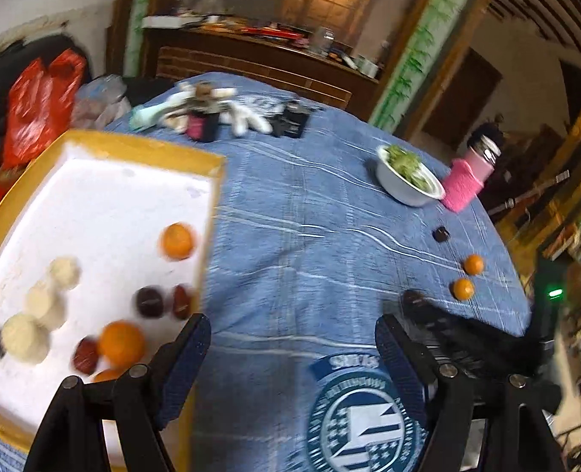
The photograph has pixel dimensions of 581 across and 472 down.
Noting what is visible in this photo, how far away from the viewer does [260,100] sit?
540mm

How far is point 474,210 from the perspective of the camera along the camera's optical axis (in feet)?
1.857

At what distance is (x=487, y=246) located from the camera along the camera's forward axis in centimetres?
46.8

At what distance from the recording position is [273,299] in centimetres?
22.9

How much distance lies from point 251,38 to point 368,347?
1.227m

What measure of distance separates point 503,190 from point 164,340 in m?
3.533

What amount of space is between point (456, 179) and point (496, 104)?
4.877 m

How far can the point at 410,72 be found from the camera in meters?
1.076

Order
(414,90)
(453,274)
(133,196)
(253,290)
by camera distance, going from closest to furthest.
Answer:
(253,290) → (133,196) → (453,274) → (414,90)

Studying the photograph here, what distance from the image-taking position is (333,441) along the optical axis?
0.517ft

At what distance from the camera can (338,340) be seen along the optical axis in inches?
8.87

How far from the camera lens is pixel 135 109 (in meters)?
0.301

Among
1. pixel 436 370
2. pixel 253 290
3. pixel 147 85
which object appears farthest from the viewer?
pixel 147 85

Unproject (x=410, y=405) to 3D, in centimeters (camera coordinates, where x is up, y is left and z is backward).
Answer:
(-5.8, -4.1, -6.9)

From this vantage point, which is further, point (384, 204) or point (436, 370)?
point (384, 204)

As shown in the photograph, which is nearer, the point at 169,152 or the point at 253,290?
the point at 253,290

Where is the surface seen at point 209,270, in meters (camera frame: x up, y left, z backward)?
(-0.031, 0.076, -0.234)

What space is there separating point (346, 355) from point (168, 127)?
15.58 inches

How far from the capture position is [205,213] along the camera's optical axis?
27.4cm

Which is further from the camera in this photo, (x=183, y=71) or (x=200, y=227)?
(x=183, y=71)

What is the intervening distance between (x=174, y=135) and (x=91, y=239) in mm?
221

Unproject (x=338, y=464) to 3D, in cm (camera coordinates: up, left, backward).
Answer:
(-17.8, -3.7, -14.4)

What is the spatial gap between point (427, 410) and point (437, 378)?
12 mm
